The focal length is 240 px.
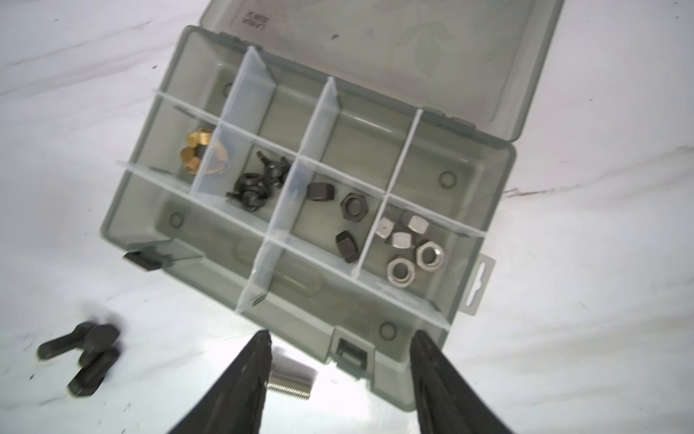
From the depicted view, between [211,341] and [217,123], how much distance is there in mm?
196

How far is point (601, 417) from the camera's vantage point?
0.20m

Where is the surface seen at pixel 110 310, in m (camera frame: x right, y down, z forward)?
(-0.246, 0.099, 0.260)

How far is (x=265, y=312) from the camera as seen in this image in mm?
210

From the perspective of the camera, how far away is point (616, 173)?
0.21 meters

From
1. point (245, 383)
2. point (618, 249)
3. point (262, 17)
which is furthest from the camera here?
point (262, 17)

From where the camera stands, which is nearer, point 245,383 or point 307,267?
point 245,383

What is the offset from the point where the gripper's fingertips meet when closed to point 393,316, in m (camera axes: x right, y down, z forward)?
(0.048, 0.039, 0.127)

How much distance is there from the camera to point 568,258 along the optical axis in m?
0.21

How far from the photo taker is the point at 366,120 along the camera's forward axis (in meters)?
0.23

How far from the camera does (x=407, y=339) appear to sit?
220 mm

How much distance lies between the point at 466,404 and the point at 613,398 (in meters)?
0.26

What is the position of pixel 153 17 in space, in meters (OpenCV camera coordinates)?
(-0.217, -0.210, 0.282)

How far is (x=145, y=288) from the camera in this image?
0.843ft

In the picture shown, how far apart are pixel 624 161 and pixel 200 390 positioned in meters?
0.44

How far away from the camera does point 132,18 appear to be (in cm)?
28.6

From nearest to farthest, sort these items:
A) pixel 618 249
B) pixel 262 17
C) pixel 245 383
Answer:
pixel 245 383 < pixel 618 249 < pixel 262 17

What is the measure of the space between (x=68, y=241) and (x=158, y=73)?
20.2 centimetres

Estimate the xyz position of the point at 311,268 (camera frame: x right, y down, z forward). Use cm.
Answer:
(-2.8, 5.1, 23.5)

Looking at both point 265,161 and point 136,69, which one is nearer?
point 265,161

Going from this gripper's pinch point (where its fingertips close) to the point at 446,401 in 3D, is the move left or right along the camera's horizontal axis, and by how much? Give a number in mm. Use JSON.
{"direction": "right", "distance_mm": 30}

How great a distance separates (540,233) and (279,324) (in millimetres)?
238

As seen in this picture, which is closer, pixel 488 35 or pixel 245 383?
pixel 245 383

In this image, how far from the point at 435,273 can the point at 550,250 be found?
0.331ft

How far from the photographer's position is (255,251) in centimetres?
24.4

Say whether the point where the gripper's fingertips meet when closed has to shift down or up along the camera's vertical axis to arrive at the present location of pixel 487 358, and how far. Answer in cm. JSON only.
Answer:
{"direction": "down", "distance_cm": 6.9}

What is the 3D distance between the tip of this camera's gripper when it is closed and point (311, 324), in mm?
144
